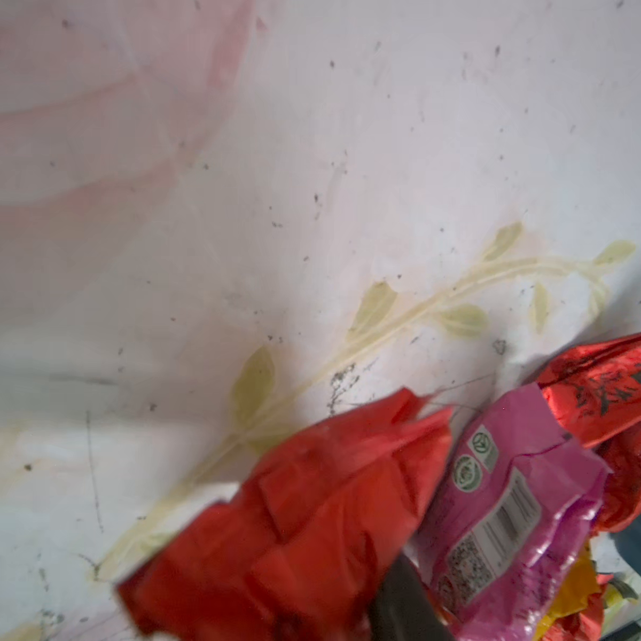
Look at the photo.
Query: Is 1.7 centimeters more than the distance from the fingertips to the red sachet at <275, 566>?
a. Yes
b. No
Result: b
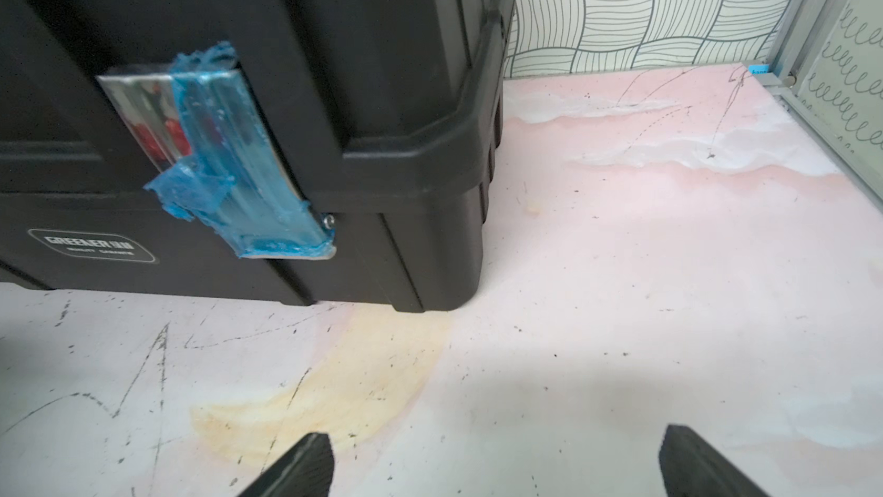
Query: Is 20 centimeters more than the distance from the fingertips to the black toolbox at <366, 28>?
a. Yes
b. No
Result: a
